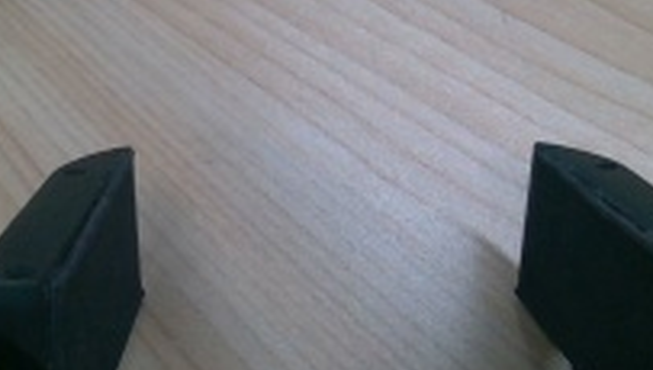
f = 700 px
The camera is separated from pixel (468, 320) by 10.7cm.
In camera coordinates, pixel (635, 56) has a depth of 13.3cm.
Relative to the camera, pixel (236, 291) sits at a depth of 10.7cm.
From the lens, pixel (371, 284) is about 10.9cm away.
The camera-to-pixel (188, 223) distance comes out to 11.2cm.
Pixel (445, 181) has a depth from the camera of 11.8cm.
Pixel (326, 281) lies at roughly 10.9cm from the camera.
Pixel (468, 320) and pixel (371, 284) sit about 1.5cm from each other.
